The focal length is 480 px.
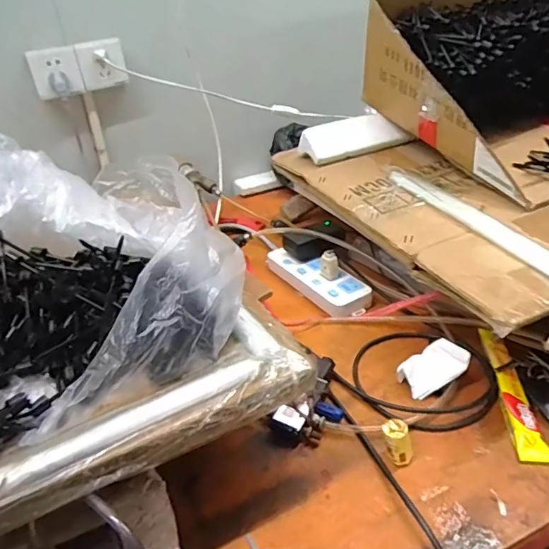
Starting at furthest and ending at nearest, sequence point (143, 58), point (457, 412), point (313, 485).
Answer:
point (143, 58) > point (457, 412) > point (313, 485)

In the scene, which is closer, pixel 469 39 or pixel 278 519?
pixel 278 519

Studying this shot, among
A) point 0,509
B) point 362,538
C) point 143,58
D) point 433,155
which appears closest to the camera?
point 0,509

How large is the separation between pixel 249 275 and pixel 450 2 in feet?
2.123

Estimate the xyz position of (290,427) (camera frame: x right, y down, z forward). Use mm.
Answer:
(18, 167, 534)

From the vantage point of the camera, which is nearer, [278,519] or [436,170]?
[278,519]

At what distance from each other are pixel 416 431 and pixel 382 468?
62 millimetres

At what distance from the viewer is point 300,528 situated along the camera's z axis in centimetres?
45.9

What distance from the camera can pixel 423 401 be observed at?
22.35 inches

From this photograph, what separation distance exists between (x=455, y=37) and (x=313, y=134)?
0.889ft

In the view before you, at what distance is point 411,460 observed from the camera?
502 millimetres

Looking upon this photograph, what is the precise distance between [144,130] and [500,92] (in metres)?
0.688

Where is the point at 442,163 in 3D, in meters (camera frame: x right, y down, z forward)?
(0.280, -0.186, 0.800)

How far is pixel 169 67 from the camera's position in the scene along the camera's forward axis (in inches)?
39.10

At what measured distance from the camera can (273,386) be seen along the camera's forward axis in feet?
1.411

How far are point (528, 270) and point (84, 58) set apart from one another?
0.853 metres

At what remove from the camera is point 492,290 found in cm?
52.9

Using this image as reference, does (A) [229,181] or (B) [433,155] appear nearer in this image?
(B) [433,155]

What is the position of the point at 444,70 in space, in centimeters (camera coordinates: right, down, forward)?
(25.1, -30.3, 70.4)

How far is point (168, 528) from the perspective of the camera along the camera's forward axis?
43.4 cm

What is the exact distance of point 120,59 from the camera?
3.088 feet

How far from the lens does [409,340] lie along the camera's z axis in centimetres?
66.7

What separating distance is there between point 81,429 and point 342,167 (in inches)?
23.44
